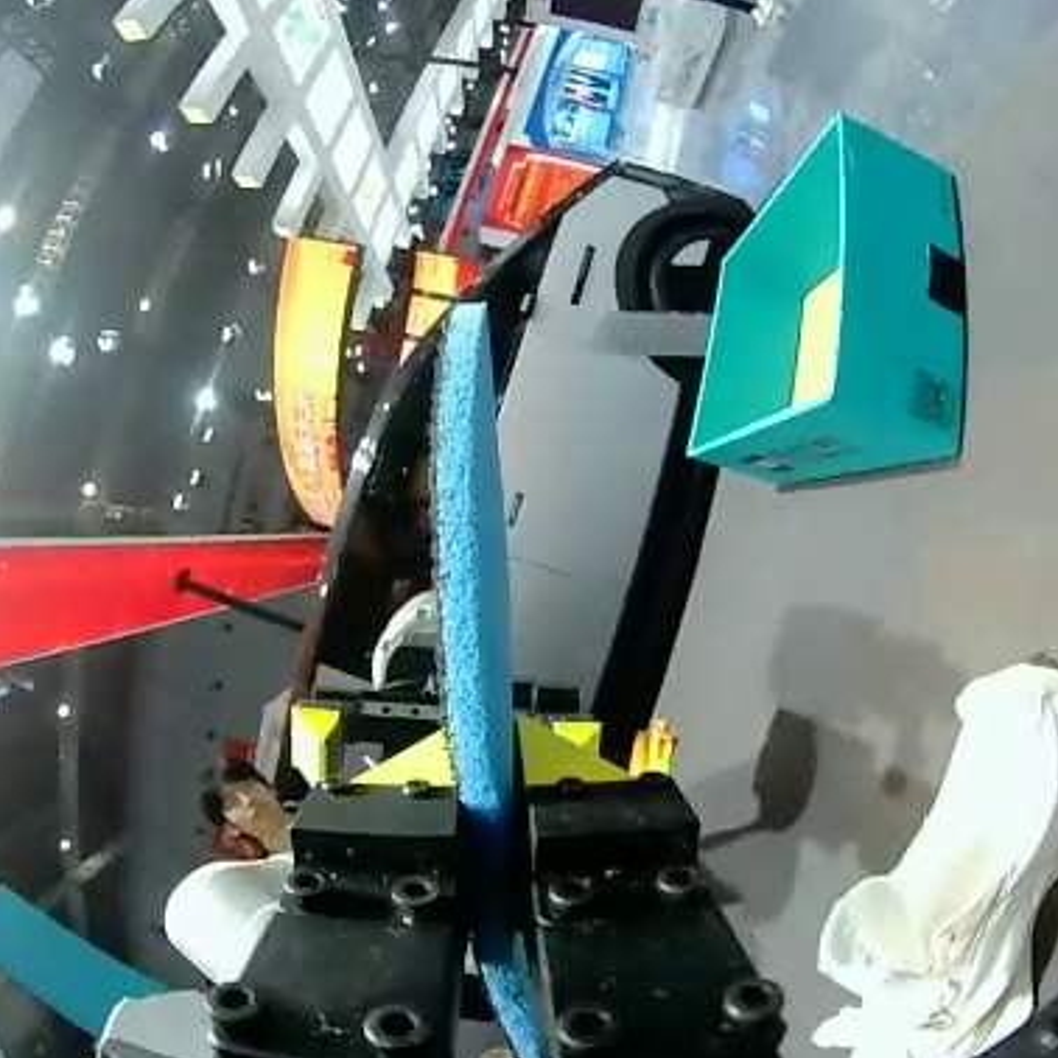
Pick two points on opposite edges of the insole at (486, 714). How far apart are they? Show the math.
Actual size: about 1.1 cm
Edges: (447, 718), (514, 712)
Apparent size = sqrt((514 - 447)^2 + (718 - 712)^2) = 67 px
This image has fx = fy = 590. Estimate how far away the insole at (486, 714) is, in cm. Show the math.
Depth = focal length * actual size / apparent size = 590 * 1.1 / 67 = 9.7 cm
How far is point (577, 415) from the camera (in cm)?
267.9
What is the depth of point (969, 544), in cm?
34.0
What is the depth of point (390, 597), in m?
2.791
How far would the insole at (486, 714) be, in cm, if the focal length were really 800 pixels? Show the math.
Depth = focal length * actual size / apparent size = 800 * 1.1 / 67 = 13.1 cm
